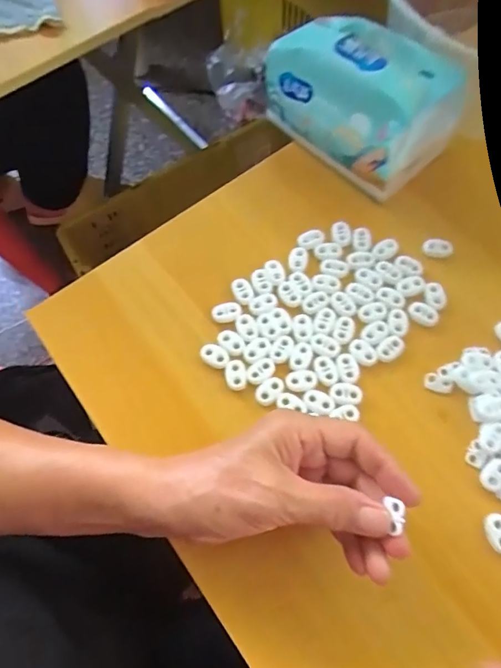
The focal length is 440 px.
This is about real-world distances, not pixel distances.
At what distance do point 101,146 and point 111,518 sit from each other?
1113 millimetres

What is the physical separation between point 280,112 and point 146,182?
1.387 feet

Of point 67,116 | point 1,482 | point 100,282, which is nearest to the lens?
point 1,482

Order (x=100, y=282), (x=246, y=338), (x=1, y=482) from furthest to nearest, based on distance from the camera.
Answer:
1. (x=100, y=282)
2. (x=246, y=338)
3. (x=1, y=482)

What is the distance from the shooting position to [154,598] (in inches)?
14.20

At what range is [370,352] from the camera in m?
0.325

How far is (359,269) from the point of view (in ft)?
1.149

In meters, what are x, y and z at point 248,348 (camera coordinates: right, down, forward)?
(-0.002, 0.011, 0.329)

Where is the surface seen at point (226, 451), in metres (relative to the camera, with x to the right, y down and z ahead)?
(-0.014, 0.067, 0.254)

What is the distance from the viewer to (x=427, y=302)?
0.336 meters

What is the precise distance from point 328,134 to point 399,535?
30.4 centimetres

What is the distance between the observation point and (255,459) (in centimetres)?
24.3

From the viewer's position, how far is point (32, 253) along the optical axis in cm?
96.6

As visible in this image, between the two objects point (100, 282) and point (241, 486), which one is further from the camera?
point (100, 282)

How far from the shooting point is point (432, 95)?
0.323 m

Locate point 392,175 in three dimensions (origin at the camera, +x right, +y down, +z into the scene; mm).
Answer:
(112, -125, 348)

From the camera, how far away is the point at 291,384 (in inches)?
12.56

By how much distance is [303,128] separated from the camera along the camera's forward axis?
0.380m

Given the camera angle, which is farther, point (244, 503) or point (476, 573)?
point (476, 573)

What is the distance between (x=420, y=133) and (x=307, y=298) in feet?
0.502

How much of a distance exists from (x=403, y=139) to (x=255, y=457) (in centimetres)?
25.2

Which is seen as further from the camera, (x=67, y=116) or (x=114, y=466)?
(x=67, y=116)

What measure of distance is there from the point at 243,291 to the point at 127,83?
1.662 ft
